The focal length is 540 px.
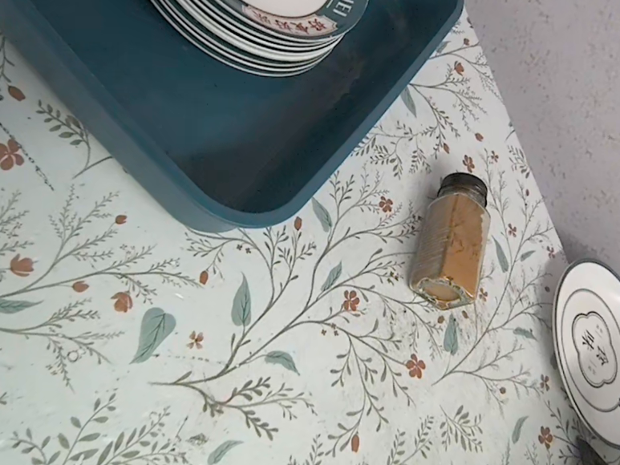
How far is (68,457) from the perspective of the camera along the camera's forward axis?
29.2 centimetres

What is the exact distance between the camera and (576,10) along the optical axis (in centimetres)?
57.8

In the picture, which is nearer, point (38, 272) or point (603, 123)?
point (38, 272)

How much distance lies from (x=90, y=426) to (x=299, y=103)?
0.840 ft

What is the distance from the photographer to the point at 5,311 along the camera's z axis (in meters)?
0.29

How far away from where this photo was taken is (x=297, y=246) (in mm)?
399

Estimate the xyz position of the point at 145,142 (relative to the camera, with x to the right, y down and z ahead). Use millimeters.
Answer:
(-84, -44, 279)

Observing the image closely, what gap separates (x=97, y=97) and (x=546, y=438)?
0.46 metres

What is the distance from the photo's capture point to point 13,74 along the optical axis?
32.6cm

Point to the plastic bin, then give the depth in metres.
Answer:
(248, 149), 0.392 metres

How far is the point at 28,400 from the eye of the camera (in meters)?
0.29

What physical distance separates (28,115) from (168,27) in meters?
0.11

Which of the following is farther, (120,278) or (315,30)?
(315,30)

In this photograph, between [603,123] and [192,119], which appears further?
[603,123]

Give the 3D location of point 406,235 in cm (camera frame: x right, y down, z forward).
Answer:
(8.3, 0.2, 46.0)

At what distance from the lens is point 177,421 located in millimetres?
325

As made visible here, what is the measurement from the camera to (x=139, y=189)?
1.144 feet

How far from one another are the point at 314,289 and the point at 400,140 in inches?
6.63
